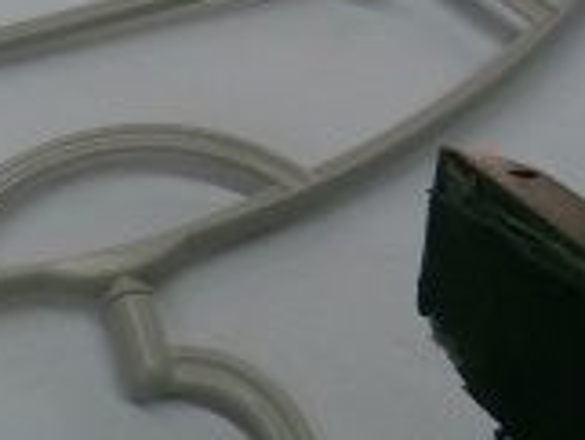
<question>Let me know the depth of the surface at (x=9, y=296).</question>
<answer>20.8 centimeters.</answer>
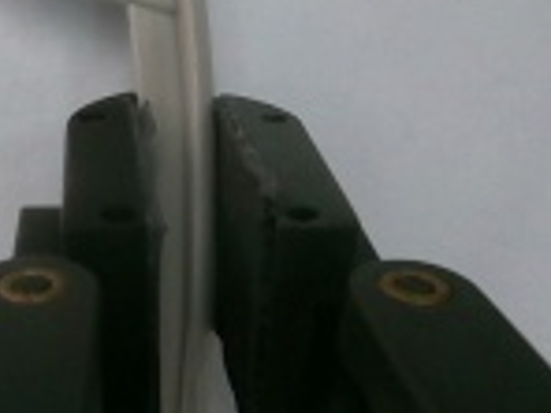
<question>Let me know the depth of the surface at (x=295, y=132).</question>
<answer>9.9 centimeters.</answer>
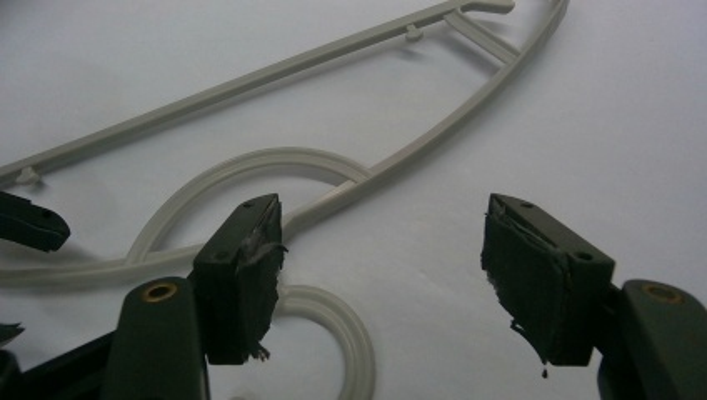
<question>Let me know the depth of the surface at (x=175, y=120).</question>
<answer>21.2 centimeters.</answer>
